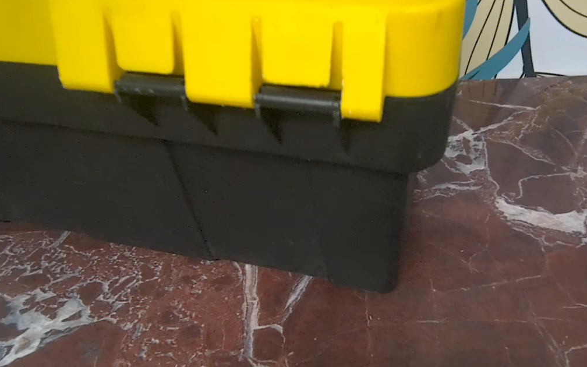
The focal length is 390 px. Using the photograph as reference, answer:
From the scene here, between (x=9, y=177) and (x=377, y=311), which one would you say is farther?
(x=9, y=177)

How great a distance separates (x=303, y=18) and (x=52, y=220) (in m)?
0.248

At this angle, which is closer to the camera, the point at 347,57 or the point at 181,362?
the point at 347,57

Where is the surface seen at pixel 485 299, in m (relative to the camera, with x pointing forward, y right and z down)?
(0.212, 0.114, 0.064)

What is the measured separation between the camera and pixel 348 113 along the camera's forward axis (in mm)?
126

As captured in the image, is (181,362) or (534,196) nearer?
(181,362)

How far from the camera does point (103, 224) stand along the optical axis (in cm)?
27.6

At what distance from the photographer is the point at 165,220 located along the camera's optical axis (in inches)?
9.68

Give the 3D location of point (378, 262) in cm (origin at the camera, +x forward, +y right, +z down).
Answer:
(20.4, 4.6, 4.0)

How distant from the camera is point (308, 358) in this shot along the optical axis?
205 mm

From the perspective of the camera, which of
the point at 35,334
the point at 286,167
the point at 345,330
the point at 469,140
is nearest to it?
the point at 286,167

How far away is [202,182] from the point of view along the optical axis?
0.681ft

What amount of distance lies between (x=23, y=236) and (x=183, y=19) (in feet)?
0.809

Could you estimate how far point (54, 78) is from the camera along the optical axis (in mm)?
178

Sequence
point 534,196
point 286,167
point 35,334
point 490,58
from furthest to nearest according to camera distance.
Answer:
point 490,58, point 534,196, point 35,334, point 286,167

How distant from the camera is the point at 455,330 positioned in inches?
7.93

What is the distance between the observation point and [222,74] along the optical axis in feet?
0.454

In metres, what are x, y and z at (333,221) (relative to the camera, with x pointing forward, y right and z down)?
(0.194, 0.021, 0.018)

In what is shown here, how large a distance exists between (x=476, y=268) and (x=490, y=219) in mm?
44

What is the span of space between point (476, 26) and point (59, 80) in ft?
1.243

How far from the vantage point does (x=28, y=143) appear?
0.771 feet

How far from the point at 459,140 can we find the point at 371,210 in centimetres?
19.0

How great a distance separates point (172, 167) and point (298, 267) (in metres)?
0.088
